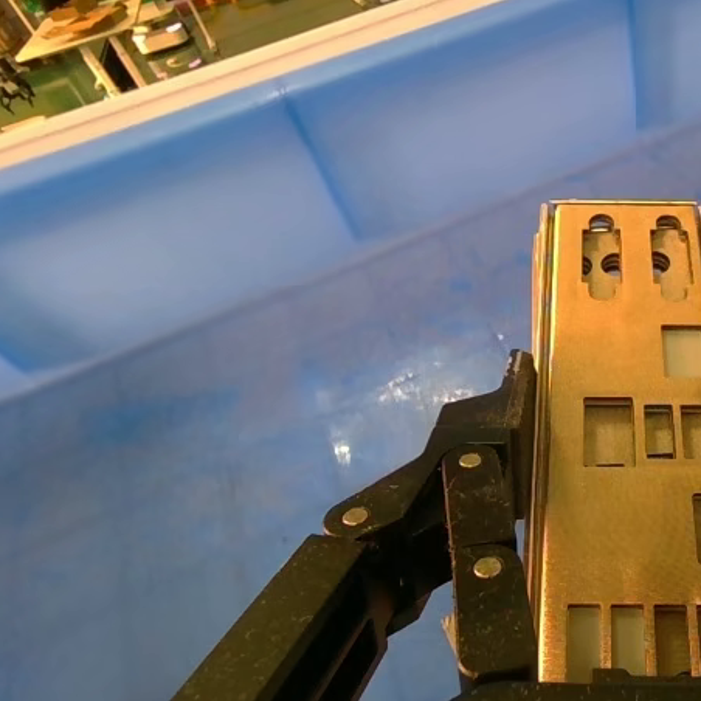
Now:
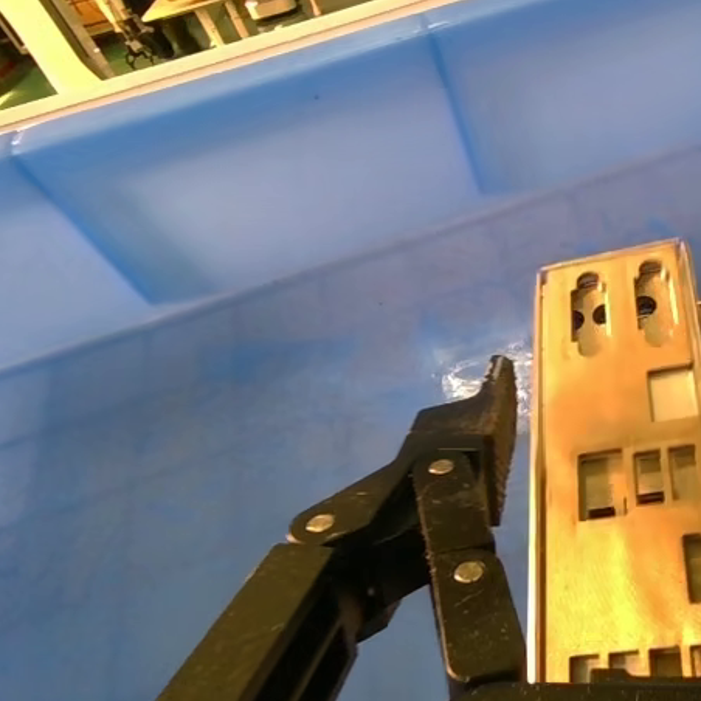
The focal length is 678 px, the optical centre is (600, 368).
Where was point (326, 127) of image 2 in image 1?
[191, 190]
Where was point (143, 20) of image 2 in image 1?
[17, 60]
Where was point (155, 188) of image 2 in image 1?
[18, 260]
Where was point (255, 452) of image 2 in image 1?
[143, 509]
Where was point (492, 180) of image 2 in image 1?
[364, 226]
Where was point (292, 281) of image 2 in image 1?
[173, 338]
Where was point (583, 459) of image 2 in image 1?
moved
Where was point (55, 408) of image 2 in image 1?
out of view
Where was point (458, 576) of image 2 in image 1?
on the gripper
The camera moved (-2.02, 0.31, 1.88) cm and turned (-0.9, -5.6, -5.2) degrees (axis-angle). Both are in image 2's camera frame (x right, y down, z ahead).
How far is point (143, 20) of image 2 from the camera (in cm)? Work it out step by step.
Match in image 1: (17, 60)
Lens distortion: small
With the camera's turn undone = (17, 60) rotated by (0.9, 5.6, 5.2) degrees = (148, 24)
Parallax in x = 148 - 143 = 5 px, too small to triangulate
Estimated depth ≈ 290.4 cm
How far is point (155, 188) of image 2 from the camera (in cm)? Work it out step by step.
Match in image 1: (18, 260)
Lens distortion: too large to triangulate
Estimated depth ≈ 21.1 cm
